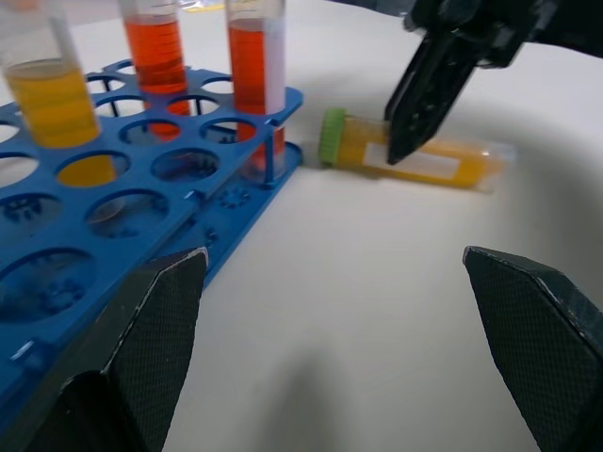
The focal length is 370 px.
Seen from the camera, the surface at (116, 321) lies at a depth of 0.062 metres.
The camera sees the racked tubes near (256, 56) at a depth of 0.181 metres.
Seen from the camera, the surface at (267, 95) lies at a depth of 0.193 metres.
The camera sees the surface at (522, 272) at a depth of 0.076 metres.
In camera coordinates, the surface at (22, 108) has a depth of 0.153 metres.
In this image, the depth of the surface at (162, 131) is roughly 0.197 metres.
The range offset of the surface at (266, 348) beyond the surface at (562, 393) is 0.076 metres.
